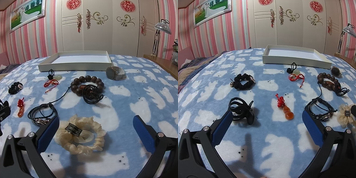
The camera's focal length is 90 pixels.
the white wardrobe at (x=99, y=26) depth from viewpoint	98.3 centimeters.
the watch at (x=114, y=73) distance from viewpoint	27.0 centimeters.
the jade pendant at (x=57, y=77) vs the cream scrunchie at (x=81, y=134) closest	The cream scrunchie.
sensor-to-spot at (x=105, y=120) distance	15.9 centimeters.
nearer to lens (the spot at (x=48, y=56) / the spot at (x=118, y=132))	The spot at (x=118, y=132).
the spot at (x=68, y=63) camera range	33.7 centimeters.
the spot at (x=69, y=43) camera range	114.5 centimeters.
